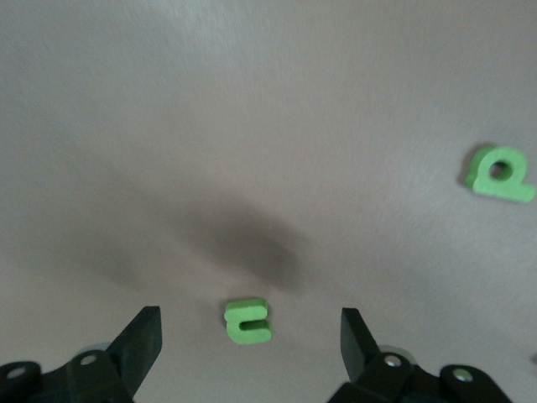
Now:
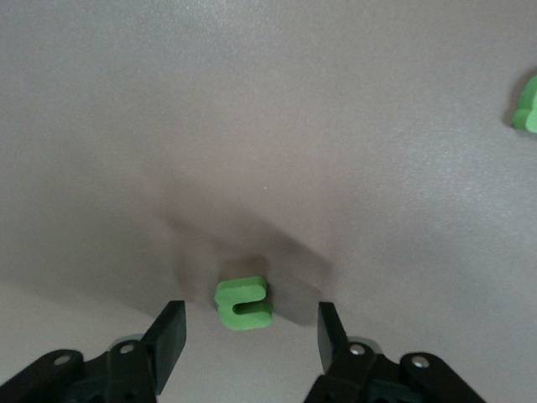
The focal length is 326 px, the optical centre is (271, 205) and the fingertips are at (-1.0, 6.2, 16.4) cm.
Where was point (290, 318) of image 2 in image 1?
[286, 335]
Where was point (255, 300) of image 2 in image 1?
[258, 318]
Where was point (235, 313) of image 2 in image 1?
[240, 329]
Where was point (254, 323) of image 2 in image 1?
[256, 339]
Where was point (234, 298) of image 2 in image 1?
[240, 316]
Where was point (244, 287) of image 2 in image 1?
[249, 307]
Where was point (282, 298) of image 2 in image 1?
[280, 317]
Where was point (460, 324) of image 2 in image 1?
[427, 344]
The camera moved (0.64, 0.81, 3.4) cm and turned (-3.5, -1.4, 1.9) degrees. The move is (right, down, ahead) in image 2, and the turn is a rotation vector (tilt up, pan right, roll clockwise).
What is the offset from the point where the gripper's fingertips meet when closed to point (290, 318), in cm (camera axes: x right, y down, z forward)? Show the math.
In image 1: (286, 335)
Lens distortion: small
Corrected for the turn = (286, 335) rotated by (3.5, 1.4, -1.9) degrees = (297, 312)
Parallax in x = 297 - 290 = 7 px, too small to triangulate
Depth ≈ 16.0 cm
Right of the camera = (x - centre x) · depth / focal length = (290 - 271) · 16.0 / 326 = 0.9 cm
Down from the camera = (y - centre y) · depth / focal length = (318 - 205) · 16.0 / 326 = 5.5 cm
From the fingertips = (right, down, depth) - fingertips = (0.9, 5.5, 16.0) - (-1.0, 6.2, 16.4) = (1.9, -0.7, -0.4) cm
Would the fingertips close on that exact spot? maybe
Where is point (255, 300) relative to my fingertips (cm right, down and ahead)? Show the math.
In image 1: (258, 318)
Lens distortion: small
Corrected for the turn = (258, 318) rotated by (3.5, 1.4, -1.9) degrees = (269, 296)
Parallax in x = 269 - 255 = 14 px
Pixels from centre = 269 - 271 = -2 px
Depth = (focal length · move right - pixels from centre · move ahead) / parallax = (326 · 0.64 - (-2) · 3.4) / 14 = (208.64 - (-6.8)) / 14 = 215.44 / 14 = 15.4 cm
Right of the camera = (x - centre x) · depth / focal length = (255 - 271) · 15.4 / 326 = -0.8 cm
Down from the camera = (y - centre y) · depth / focal length = (300 - 205) · 15.4 / 326 = 4.5 cm
From the fingertips = (right, down, depth) - fingertips = (-0.8, 4.5, 15.4) - (-1.0, 6.2, 16.4) = (0.2, -1.7, -1.0) cm
Would the fingertips close on that exact spot? no
